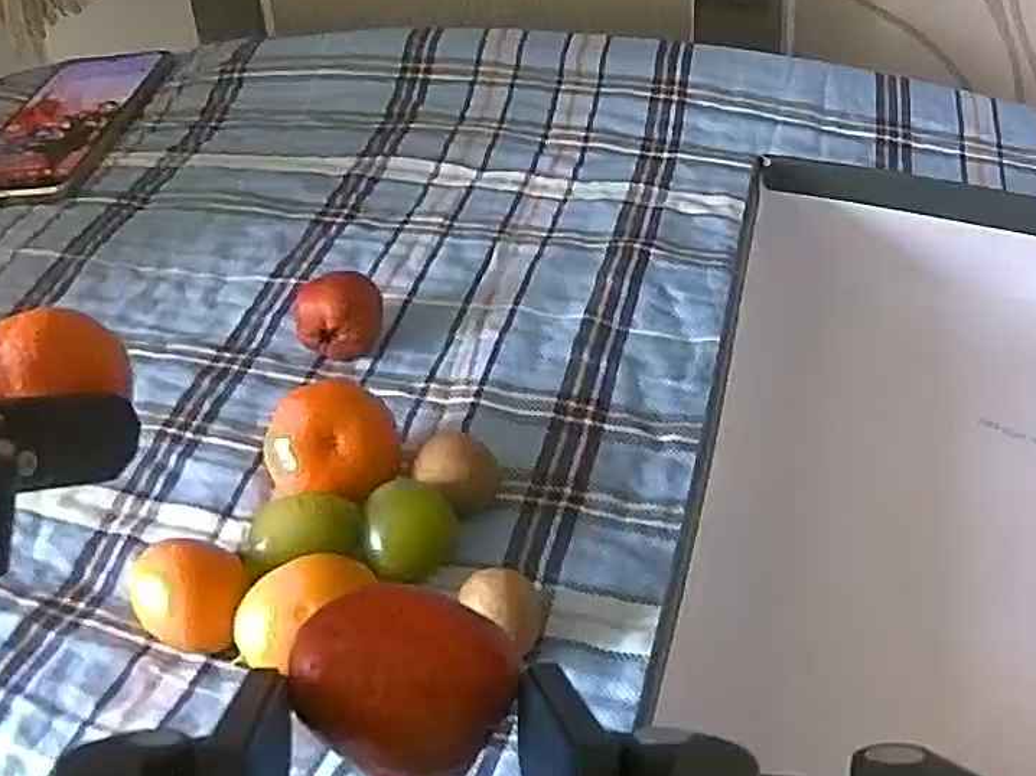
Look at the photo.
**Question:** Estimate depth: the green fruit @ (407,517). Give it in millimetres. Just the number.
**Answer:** 287

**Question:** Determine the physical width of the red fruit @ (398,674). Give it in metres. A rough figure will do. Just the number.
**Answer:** 0.03

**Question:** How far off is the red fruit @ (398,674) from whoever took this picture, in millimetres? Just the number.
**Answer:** 136

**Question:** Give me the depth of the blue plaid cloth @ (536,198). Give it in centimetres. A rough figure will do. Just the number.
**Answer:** 44

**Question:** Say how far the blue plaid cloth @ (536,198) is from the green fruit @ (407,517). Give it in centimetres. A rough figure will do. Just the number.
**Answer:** 21

